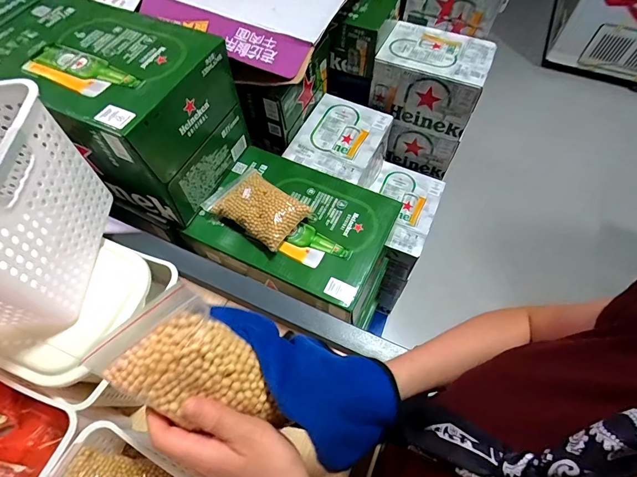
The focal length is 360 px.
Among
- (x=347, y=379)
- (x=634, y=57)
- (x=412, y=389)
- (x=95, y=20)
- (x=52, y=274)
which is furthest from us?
(x=634, y=57)

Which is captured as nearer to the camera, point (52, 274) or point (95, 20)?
point (52, 274)

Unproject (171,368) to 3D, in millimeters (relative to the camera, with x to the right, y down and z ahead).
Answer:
(-109, 97, 263)

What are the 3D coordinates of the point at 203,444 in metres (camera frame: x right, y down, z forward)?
(-0.088, 0.157, 0.271)

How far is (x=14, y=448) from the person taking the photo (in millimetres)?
514

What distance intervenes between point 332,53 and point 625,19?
1.96m

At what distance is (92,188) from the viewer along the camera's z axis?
521mm

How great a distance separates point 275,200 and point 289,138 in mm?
232

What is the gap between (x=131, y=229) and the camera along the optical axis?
0.62 m

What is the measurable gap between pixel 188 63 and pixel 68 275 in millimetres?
339

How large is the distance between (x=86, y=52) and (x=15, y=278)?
380 millimetres

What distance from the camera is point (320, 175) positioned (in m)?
0.72

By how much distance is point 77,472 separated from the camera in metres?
0.45

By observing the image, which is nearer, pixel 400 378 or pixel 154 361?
pixel 154 361

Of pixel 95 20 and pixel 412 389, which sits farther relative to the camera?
pixel 95 20

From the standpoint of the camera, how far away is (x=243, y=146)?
743 mm

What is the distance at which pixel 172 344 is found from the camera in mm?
265

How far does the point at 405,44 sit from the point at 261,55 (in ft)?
1.31

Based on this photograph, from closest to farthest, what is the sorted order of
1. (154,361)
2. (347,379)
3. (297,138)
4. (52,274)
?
(154,361), (347,379), (52,274), (297,138)

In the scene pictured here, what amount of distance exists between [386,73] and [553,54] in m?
1.85

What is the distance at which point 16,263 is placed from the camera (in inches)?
14.98

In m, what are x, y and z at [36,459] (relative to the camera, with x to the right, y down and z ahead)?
(-0.414, 0.324, 0.521)

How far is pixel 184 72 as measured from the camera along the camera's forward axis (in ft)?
1.69
